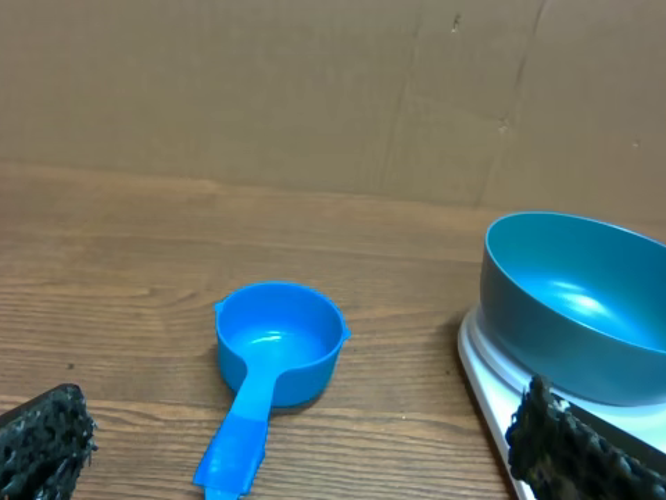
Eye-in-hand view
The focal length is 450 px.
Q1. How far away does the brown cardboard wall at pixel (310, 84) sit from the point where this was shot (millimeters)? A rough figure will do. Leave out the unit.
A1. 557

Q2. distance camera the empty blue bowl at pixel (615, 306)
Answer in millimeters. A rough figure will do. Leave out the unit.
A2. 374

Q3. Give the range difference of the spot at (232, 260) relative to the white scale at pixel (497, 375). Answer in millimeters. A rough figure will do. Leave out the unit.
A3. 119

